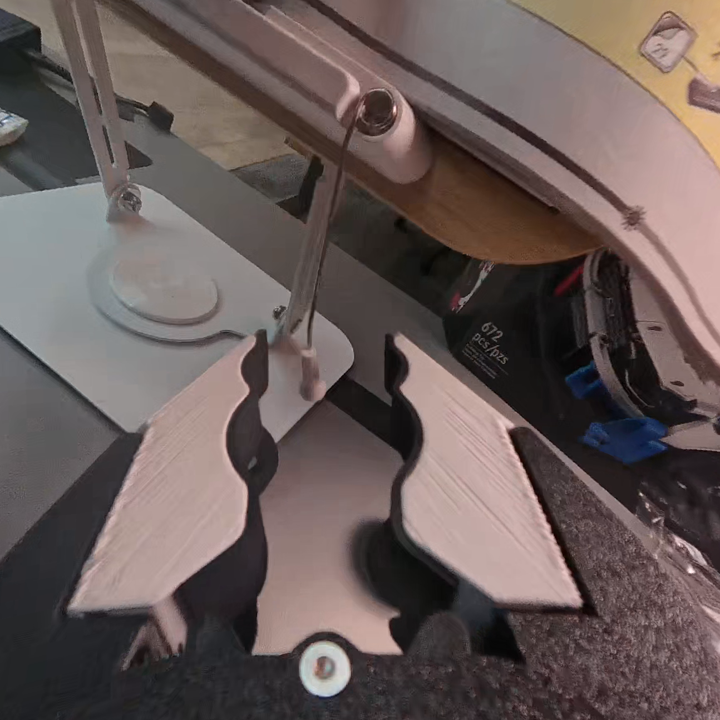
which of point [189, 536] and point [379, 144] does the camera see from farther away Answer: Point [379, 144].
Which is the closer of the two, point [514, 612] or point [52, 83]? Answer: Point [514, 612].
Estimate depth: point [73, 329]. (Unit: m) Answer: 0.223 meters.
